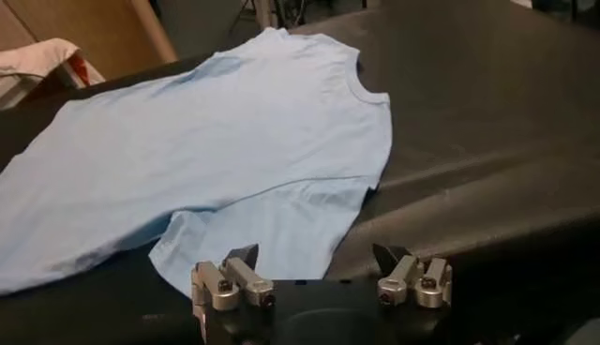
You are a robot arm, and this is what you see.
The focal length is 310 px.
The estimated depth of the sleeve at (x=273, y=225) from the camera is 290 millimetres.
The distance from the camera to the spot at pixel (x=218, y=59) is 583 millimetres.
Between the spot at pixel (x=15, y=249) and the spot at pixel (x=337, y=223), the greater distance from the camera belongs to the spot at pixel (x=15, y=249).
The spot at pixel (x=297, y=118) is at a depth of 406 millimetres.
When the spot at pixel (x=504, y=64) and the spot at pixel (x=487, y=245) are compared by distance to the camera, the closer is the spot at pixel (x=487, y=245).
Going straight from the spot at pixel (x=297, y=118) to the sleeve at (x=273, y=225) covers 170 millimetres.
